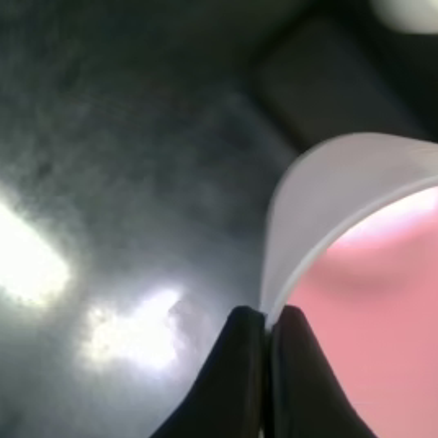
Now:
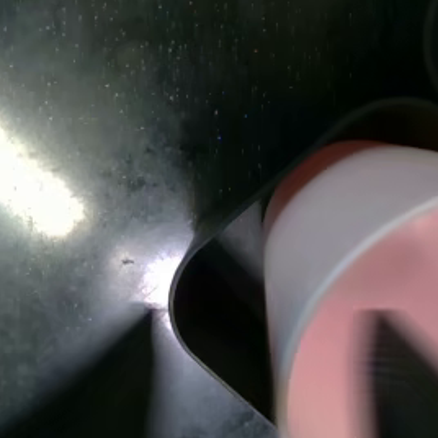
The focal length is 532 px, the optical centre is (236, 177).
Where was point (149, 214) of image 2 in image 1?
[207, 74]
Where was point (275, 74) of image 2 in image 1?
[269, 3]
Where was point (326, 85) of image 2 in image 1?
[295, 9]
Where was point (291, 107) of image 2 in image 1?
[278, 19]
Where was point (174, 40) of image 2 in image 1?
out of view
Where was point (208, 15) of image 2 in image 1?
out of view
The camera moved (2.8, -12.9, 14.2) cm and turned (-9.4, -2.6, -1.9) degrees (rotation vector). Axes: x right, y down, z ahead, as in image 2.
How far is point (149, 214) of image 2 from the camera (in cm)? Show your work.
Match in image 1: (207, 74)
Lens distortion: small
Without the rotation = (207, 74) rotated by (9.4, 2.6, 1.9) degrees = (236, -21)
Shift in y = -21 - 214 = -235 px
Pixels from centre = -21 - 177 = -198 px
Depth = (focal length × move down - pixels from centre × move ahead) / shift = (532 × (-12.9) - (-198) × 14.2) / (-235) = (-6862.8 - (-2811.6)) / (-235) = -4051.2 / (-235) = 17.2 cm
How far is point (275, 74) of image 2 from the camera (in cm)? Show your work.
Match in image 1: (269, 3)
Lens distortion: small
Without the rotation = (269, 3) rotated by (9.4, 2.6, 1.9) degrees = (304, -99)
Shift in y = -99 - 74 = -173 px
Pixels from centre = -99 - 177 = -276 px
Depth = (focal length × move down - pixels from centre × move ahead) / shift = (532 × (-12.9) - (-276) × 14.2) / (-173) = (-6862.8 - (-3919.2)) / (-173) = -2943.6 / (-173) = 17.0 cm
